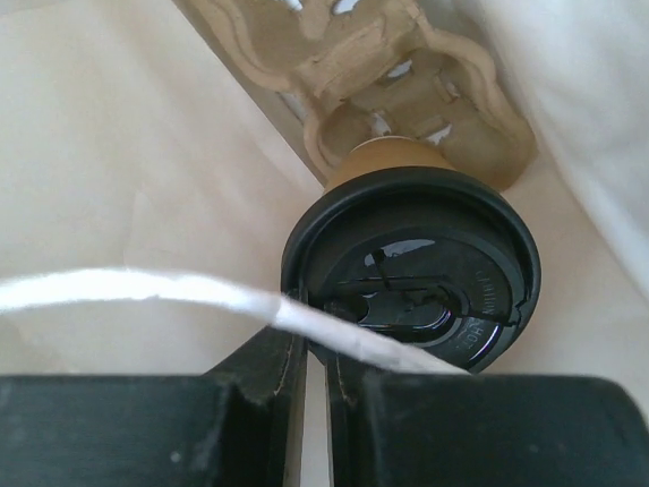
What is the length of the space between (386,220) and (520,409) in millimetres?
102

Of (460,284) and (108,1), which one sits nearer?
(460,284)

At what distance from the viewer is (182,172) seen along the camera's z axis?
30.6 cm

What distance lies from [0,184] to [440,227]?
0.321 metres

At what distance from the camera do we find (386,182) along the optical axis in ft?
0.440

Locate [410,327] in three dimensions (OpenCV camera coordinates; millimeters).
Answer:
(29, 29, 150)

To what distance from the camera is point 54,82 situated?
27.6cm

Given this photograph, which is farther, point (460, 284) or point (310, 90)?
point (310, 90)

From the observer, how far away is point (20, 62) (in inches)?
10.63

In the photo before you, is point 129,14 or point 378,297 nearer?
point 378,297

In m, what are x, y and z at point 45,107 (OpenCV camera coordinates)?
(-0.180, -0.088, 0.284)

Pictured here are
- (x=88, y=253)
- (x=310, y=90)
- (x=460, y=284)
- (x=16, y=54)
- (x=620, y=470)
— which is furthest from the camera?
(x=88, y=253)

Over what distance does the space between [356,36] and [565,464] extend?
20.6 centimetres

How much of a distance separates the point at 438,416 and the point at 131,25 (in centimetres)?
29.2

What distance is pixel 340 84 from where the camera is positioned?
21.5cm

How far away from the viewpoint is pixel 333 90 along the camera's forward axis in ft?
0.711

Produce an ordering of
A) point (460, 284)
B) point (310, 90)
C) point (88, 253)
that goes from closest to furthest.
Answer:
1. point (460, 284)
2. point (310, 90)
3. point (88, 253)

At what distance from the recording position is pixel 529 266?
14.4 centimetres

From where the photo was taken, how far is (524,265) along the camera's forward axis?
145 millimetres

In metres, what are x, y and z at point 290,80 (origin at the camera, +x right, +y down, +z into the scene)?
(-0.017, -0.080, 0.219)

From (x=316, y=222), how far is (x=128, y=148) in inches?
8.34

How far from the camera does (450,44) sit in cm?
21.2

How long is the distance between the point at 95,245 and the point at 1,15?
151 millimetres
